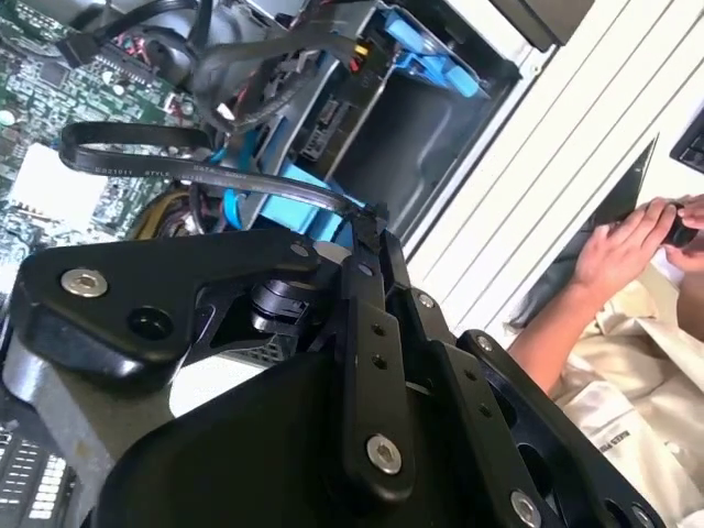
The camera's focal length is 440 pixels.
**Determine whether the black connector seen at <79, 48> must move left or right to become horizontally centred in the image.
1) right 2) left**
1

**Would a 0.3 inches gap between the fingers be wide enough for the black connector?
1) No 2) Yes**
1

**For the motherboard seen at <52, 206> to reach the black connector, which vertical direction in the image does it need to move?
1) up 2) down**
1

